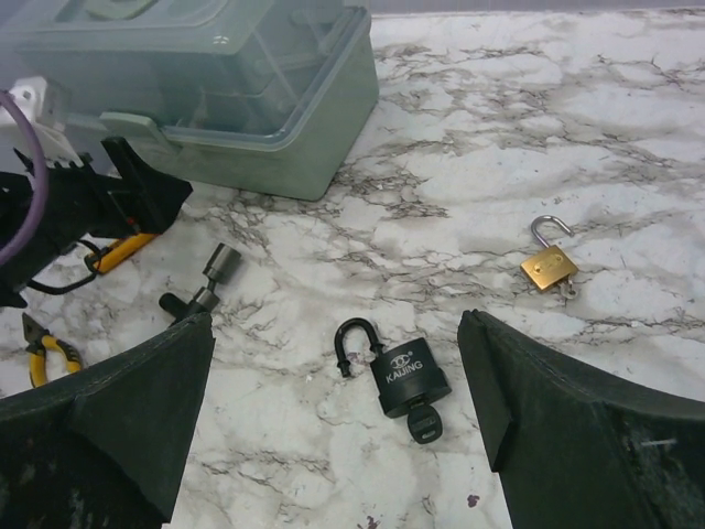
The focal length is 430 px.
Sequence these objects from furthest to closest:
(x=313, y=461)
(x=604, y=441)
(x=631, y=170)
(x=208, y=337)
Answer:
1. (x=631, y=170)
2. (x=313, y=461)
3. (x=208, y=337)
4. (x=604, y=441)

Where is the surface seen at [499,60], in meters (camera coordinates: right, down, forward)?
(0.178, -0.257, 0.532)

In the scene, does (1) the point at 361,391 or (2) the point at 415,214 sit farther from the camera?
(2) the point at 415,214

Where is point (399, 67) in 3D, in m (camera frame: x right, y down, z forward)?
(0.059, -0.271, 0.583)

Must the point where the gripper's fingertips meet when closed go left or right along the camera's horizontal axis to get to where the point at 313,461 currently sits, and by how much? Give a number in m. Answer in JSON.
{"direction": "left", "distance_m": 0.030}

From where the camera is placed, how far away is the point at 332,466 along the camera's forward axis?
359 mm

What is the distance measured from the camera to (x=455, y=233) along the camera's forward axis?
430mm

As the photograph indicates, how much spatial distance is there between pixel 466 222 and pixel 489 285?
0.246 ft

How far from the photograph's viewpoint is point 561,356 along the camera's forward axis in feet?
0.329

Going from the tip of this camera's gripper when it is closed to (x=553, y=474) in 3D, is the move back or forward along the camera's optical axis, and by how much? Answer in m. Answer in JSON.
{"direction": "back", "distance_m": 0.065}

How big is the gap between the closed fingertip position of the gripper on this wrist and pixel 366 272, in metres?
0.292

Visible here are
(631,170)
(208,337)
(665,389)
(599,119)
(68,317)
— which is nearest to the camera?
(208,337)

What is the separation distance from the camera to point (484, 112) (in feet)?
1.627

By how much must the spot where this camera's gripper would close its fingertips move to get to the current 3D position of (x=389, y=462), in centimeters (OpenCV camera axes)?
(3.3, 13.8, 19.8)

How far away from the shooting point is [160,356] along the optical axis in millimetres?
110

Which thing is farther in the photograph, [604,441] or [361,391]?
[361,391]

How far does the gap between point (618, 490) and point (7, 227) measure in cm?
42.7

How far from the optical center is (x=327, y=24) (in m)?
0.430

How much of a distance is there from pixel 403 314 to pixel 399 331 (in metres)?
0.017

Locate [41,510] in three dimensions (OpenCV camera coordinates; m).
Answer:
(-0.051, 0.039, 0.069)

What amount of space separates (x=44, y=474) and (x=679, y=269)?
42.2 cm

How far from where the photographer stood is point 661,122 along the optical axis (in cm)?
41.9

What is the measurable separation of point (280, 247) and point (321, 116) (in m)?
0.150

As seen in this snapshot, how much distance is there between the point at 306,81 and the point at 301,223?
6.11 inches

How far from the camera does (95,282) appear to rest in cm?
56.4

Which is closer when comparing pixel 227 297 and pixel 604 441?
pixel 604 441

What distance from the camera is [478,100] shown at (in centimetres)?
50.9
